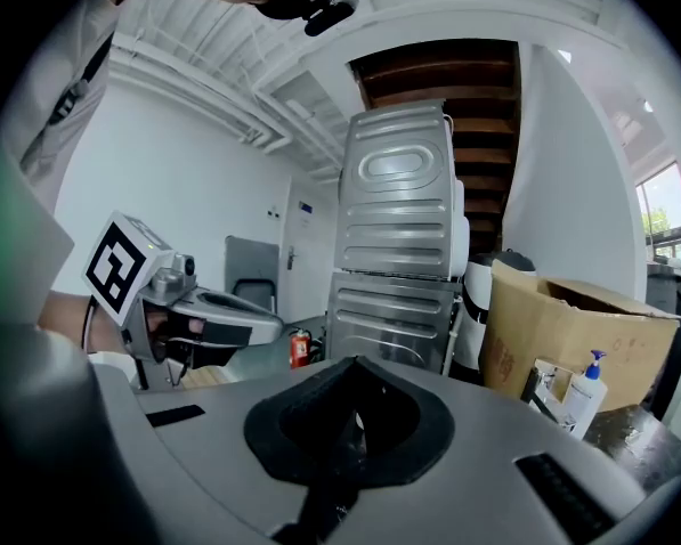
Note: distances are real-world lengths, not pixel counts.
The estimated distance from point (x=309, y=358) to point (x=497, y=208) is 2.16 m.
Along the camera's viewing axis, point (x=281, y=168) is 1.99 m out.
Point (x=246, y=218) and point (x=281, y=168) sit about 0.84 m from each other.
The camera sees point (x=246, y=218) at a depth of 1.72 m.
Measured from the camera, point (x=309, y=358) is 1.04 m away.
